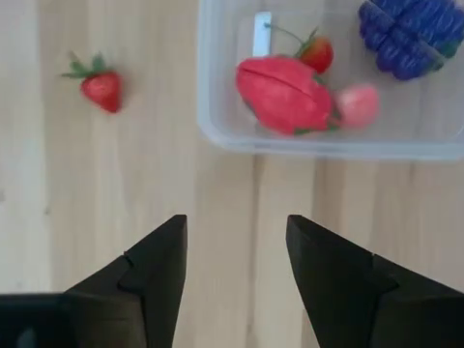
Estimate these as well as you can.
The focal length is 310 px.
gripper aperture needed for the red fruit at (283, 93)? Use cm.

5.6 centimeters

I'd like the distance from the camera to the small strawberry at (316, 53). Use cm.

20.9 centimeters

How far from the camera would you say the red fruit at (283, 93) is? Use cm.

19.6 centimeters

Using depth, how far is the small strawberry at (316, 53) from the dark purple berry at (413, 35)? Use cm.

5.5 centimeters

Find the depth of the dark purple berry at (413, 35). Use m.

0.179 meters

